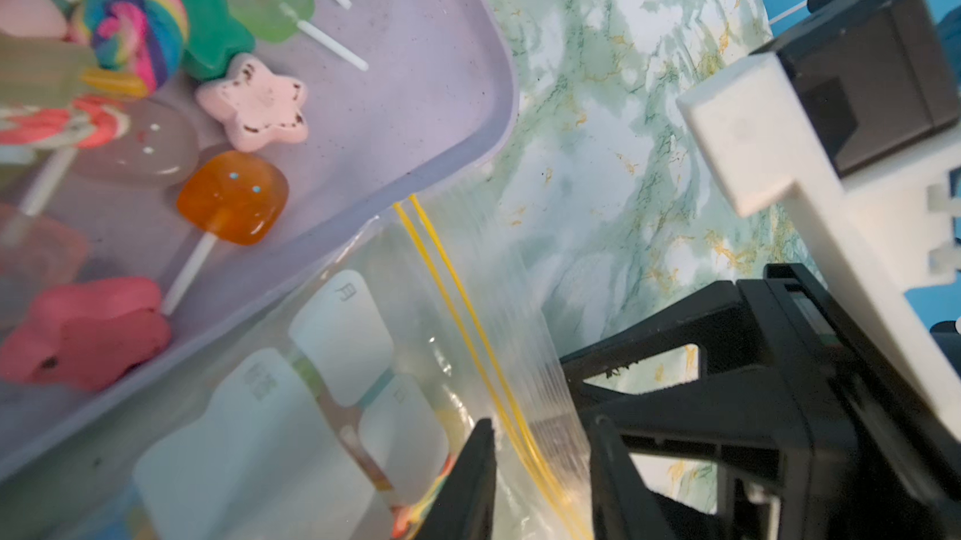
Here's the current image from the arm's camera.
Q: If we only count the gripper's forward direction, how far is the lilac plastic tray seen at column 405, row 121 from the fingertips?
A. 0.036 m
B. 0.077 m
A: B
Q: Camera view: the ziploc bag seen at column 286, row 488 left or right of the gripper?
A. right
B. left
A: B
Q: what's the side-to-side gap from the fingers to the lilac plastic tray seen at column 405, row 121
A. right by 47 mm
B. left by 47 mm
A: B
